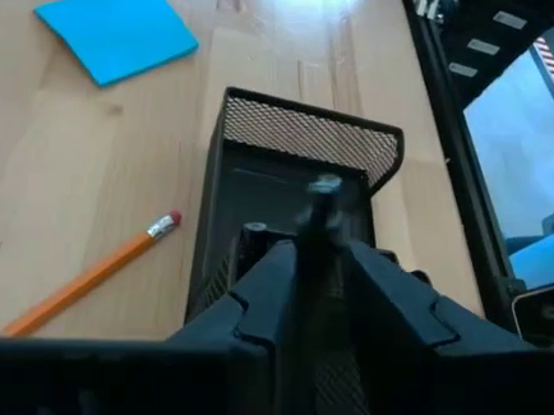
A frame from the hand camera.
Which would be the incorrect pick if the instruction was 'take the one on the right in this view', the orange pencil near (x=96, y=273) or the black pen near (x=315, y=216)?
[A] the orange pencil
[B] the black pen
Answer:
A
When passing the orange pencil near (x=96, y=273) over to the black pen near (x=315, y=216), does the object travel leftward in the photo?
[A] yes
[B] no
Answer:
B
